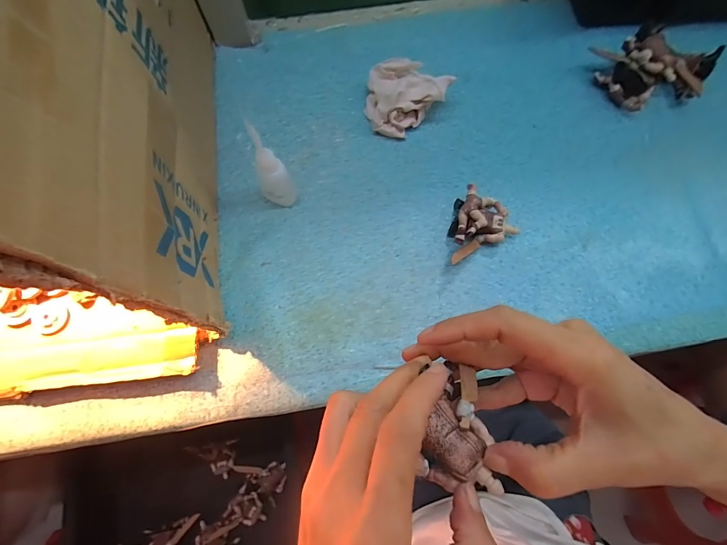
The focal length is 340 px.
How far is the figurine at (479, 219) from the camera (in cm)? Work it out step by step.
Opposite edges: (450, 264), (518, 230)
Real size: about 6.9 cm
Apparent size = sqrt((518 - 450)^2 + (264 - 230)^2) = 76 px
Depth = focal length * real size / apparent size = 340 * 6.9 / 76 = 30.9 cm
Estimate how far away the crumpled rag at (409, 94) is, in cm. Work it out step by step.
Opposite edges: (368, 79), (455, 79)
Real size: about 8.9 cm
Apparent size = 455 - 368 = 87 px
Depth = focal length * real size / apparent size = 340 * 8.9 / 87 = 34.8 cm
